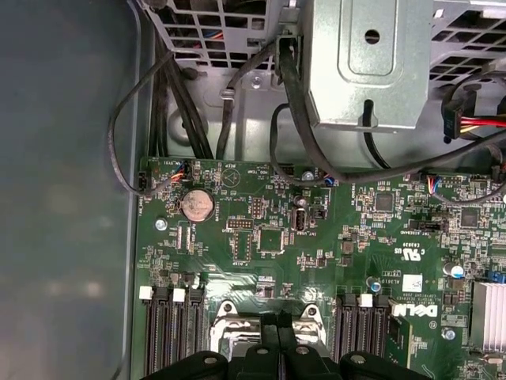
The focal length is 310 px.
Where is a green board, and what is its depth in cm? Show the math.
Position in the image: (248, 252)
Opposite edges: (135, 268), (475, 278)
Span in the image = sqrt((475 - 135)**2 + (278 - 268)**2) = 340 px
Real span ~ 22.7 cm
Depth = focal length * real span / span in the image = 310 * 22.7 / 340 = 20.7 cm
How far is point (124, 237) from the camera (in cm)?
19.4
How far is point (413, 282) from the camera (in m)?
0.207
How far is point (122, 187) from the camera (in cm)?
18.7
